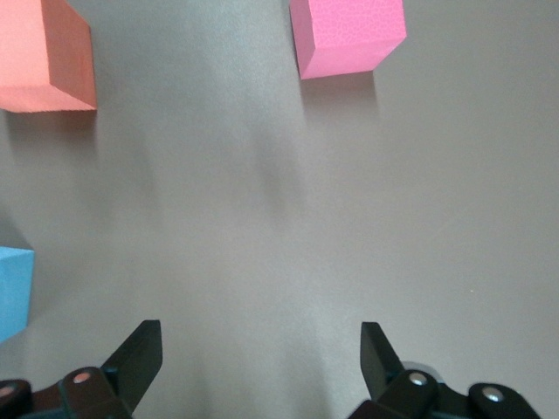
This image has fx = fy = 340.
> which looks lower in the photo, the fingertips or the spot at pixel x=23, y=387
The spot at pixel x=23, y=387
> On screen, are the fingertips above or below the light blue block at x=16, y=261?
Below
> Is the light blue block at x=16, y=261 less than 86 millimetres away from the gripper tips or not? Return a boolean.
False
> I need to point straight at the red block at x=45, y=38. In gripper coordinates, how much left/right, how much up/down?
Left by 125 millimetres, up by 159 millimetres
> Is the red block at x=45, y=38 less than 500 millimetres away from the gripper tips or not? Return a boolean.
True
